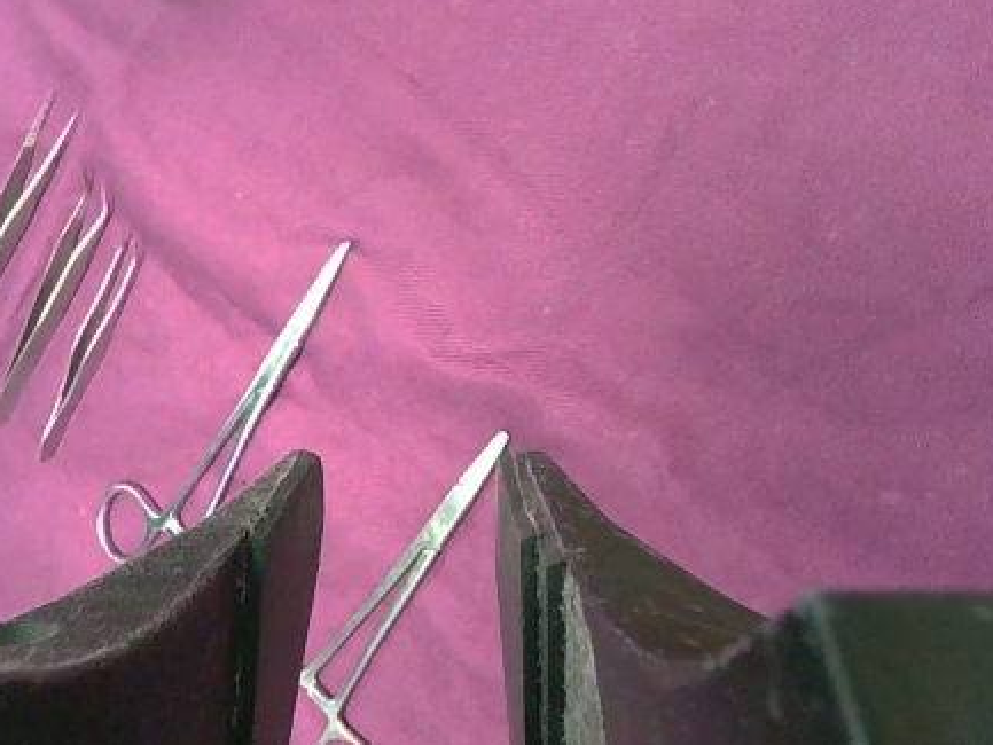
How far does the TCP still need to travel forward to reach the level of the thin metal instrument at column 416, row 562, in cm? about 4.6 centimetres
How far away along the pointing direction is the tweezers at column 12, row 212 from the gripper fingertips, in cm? about 19.0 centimetres
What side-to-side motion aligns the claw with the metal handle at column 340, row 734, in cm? left: 2.9 centimetres
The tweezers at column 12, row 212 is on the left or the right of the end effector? left
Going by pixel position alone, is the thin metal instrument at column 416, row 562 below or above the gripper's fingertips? below
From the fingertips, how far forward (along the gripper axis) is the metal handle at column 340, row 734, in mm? about 11 millimetres
